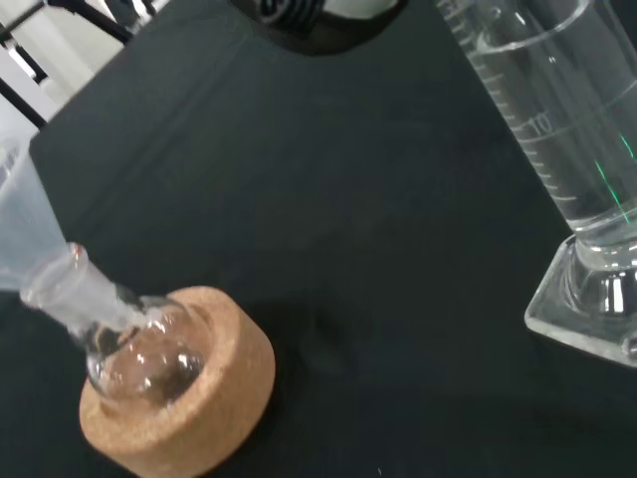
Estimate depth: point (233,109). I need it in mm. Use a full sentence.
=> The camera is separated from point (233,109) by 469 mm.
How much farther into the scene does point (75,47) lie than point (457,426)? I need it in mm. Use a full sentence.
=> The depth of point (75,47) exceeds that of point (457,426) by 2578 mm.
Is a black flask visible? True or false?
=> false
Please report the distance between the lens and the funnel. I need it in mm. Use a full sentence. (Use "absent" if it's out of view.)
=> Judging by eye, the funnel is 195 mm from the camera.
